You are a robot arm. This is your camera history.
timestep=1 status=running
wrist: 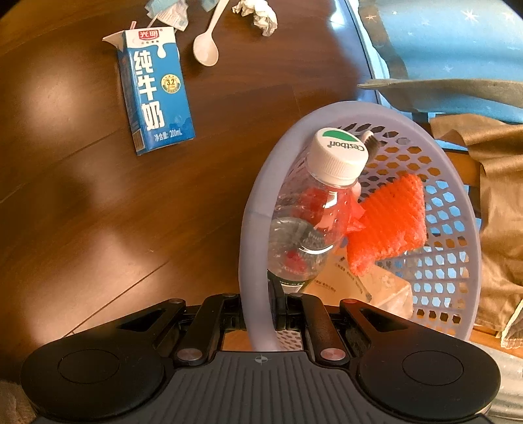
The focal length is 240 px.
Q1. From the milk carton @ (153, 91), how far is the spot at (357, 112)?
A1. 155 mm

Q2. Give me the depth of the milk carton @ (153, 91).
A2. 162 mm

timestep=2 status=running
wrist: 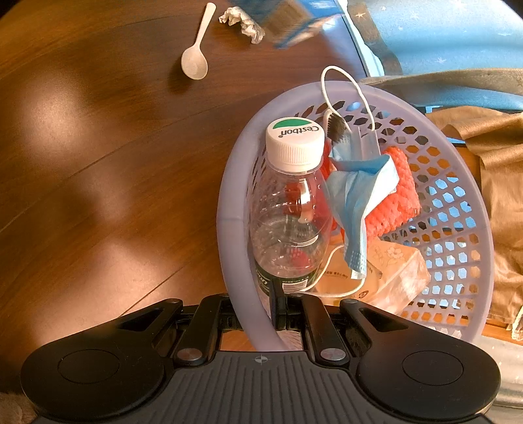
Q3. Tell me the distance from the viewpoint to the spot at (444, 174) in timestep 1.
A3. 161 mm

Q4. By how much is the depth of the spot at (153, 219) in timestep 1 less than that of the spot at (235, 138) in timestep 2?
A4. 58 mm

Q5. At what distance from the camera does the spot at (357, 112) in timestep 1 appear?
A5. 137 mm

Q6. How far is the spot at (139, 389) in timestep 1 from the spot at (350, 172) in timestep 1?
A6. 114 mm

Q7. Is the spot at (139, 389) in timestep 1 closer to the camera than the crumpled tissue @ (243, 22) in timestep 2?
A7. yes

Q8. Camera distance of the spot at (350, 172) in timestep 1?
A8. 106 mm

